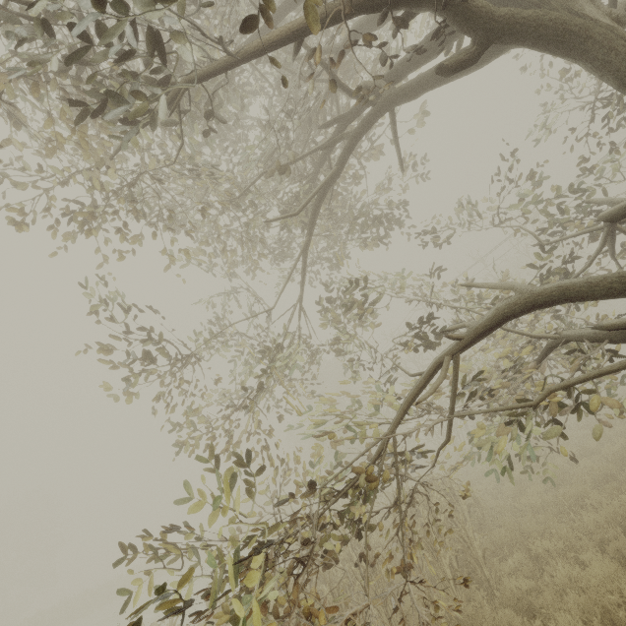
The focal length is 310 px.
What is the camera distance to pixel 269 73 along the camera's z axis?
748cm

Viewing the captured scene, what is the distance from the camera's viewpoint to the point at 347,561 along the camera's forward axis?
7280 mm

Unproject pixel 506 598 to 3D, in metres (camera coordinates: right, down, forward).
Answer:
(3.34, 4.93, 5.45)

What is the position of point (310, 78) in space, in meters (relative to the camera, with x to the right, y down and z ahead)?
(-0.02, -1.94, 2.59)

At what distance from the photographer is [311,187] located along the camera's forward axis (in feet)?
21.9

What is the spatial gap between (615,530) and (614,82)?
25.5 ft

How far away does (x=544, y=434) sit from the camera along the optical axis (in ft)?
11.3

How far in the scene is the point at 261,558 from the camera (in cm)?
229

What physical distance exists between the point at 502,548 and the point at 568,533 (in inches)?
54.1

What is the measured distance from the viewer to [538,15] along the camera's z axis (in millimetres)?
2560

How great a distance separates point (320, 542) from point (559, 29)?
538 cm

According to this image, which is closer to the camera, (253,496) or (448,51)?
(253,496)

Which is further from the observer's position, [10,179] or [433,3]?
[10,179]

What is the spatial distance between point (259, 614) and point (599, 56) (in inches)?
194

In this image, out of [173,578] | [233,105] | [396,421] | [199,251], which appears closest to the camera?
[396,421]

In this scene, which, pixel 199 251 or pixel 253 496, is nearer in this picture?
pixel 253 496

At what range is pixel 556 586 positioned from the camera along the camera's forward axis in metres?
5.31

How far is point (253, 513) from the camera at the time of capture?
12.2ft

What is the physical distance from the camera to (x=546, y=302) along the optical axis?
114 inches

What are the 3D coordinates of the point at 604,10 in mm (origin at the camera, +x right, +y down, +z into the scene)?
(3036, -3153, 3255)

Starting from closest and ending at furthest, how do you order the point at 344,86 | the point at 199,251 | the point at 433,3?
the point at 433,3, the point at 344,86, the point at 199,251
